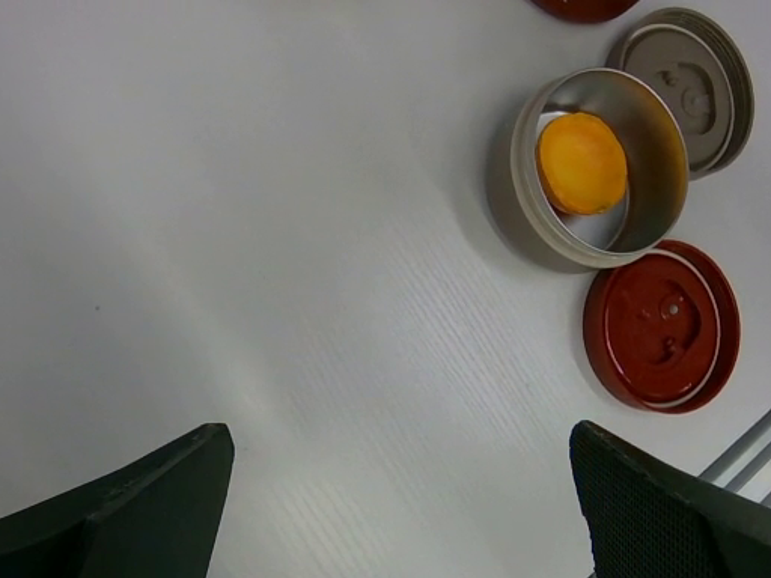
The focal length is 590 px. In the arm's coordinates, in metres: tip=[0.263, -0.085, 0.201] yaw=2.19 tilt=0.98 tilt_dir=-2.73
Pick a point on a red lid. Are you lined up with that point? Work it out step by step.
Red lid: at (663, 330)
Spot straight below the gripper: (302, 423)
Offset right in the picture ≈ 0.245 m
Offset up in the picture ≈ 0.061 m
Picture right, in the arm's axes = (cos(yaw), sin(yaw)) = (cos(2.19), sin(2.19)) = (-0.580, 0.814)
Picture up, in the arm's axes = (-sin(yaw), cos(yaw)) = (-0.814, -0.580)
Move = offset right × picture right + offset up × picture up = 0.245 × (-0.580, 0.814) + 0.061 × (-0.814, -0.580) = (-0.192, 0.164) m
Target = tip + move = (0.263, -0.085) + (-0.192, 0.164) = (0.071, 0.079) m
Length of the move = √((-0.192)² + 0.164²) = 0.253 m
Lined up (within 0.02 m)? 0.253 ≥ 0.02, so no
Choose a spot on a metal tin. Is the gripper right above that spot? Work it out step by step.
Metal tin: at (687, 59)
Spot straight below the gripper: (302, 423)
Offset right in the picture ≈ 0.267 m
Offset up in the picture ≈ 0.254 m
Picture right, in the arm's axes = (cos(yaw), sin(yaw)) = (cos(2.19), sin(2.19)) = (-0.580, 0.814)
Picture up, in the arm's axes = (-sin(yaw), cos(yaw)) = (-0.814, -0.580)
Move = offset right × picture right + offset up × picture up = 0.267 × (-0.580, 0.814) + 0.254 × (-0.814, -0.580) = (-0.362, 0.070) m
Target = tip + move = (0.263, -0.085) + (-0.362, 0.070) = (-0.099, -0.015) m
Length of the move = √((-0.362)² + 0.070²) = 0.369 m
Lined up (within 0.02 m)? 0.369 ≥ 0.02, so no
